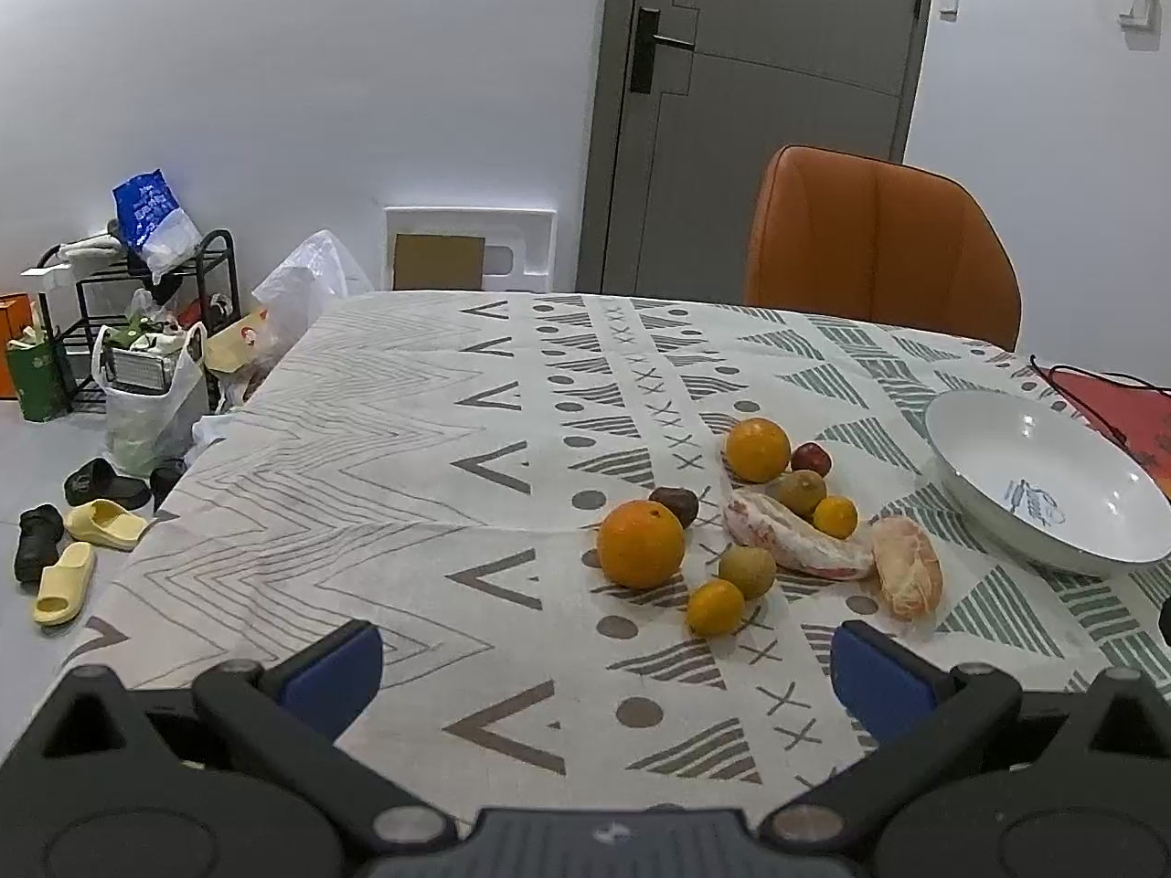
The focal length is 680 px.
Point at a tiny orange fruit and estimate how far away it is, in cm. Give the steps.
Location: (640, 541)
Edges: (631, 588), (649, 501)
Apparent size = √((649 - 631)² + (588 - 501)²) = 89 px
Actual size ≈ 4.1 cm
Depth = focal length × actual size / apparent size = 680 × 4.1 / 89 = 31.3 cm
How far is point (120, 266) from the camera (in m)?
1.52
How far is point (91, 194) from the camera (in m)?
1.50
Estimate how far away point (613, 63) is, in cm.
154.7
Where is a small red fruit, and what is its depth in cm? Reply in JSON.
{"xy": [807, 459], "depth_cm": 40.6}
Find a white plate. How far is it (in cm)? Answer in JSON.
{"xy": [1036, 475], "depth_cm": 44.5}
